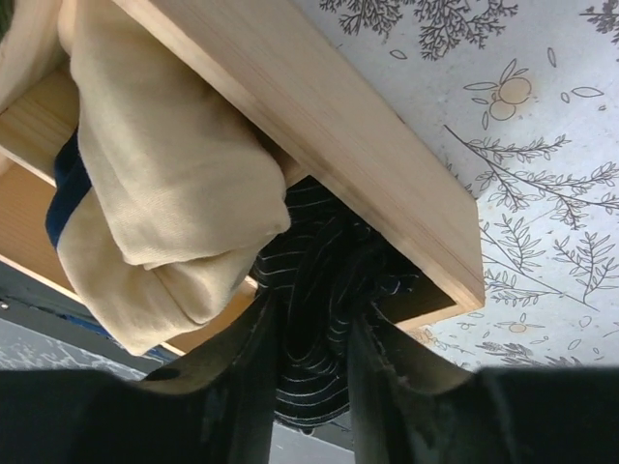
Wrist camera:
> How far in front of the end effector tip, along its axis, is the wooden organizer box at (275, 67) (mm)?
21 millimetres.
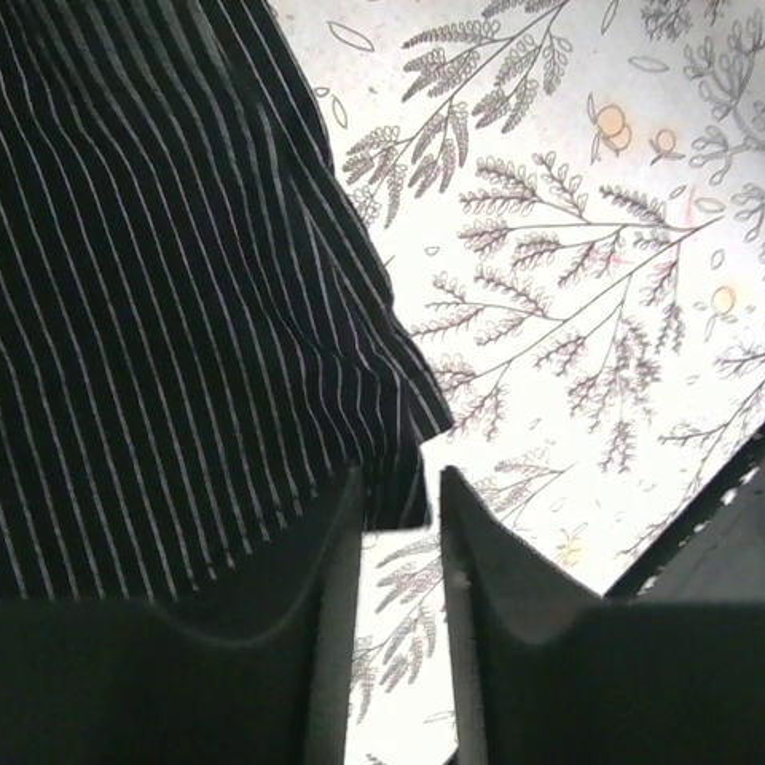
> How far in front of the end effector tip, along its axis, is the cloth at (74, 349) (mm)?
31 millimetres.
